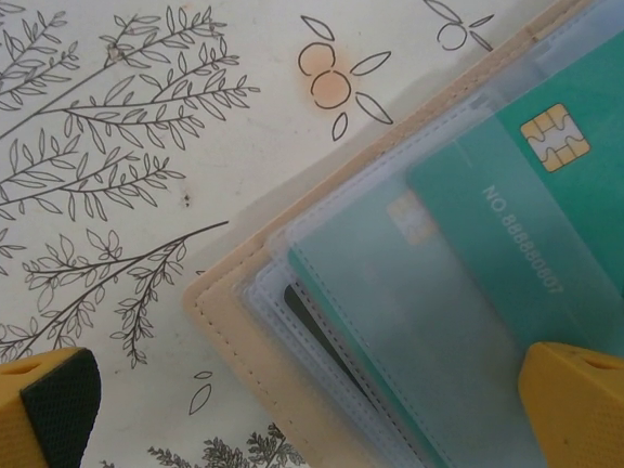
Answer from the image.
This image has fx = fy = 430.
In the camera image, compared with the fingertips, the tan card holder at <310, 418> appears lower.
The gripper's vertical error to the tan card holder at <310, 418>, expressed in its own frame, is 2.1 cm down.
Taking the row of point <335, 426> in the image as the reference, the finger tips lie above it.
